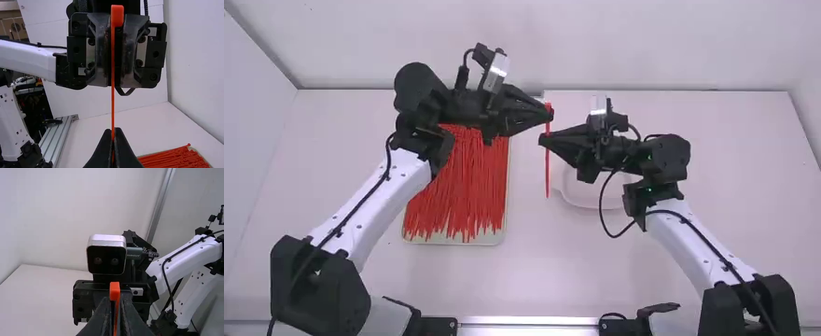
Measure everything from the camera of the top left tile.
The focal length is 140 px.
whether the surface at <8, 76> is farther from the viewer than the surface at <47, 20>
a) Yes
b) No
b
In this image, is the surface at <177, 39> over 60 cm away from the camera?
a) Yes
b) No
a
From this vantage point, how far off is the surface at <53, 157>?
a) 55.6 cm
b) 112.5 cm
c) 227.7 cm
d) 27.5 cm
a
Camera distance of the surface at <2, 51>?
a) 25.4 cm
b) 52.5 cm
a
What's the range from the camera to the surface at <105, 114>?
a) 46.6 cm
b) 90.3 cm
b
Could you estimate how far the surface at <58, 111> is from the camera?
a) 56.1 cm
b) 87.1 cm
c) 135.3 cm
b
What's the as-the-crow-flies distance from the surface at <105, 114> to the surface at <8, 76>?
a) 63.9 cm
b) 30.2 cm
a
